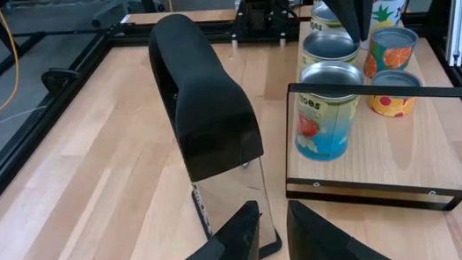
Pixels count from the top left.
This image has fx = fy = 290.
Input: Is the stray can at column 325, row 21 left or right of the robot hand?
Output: right
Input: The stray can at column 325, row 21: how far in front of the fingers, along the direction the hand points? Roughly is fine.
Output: 33cm
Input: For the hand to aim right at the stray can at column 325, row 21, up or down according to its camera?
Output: up
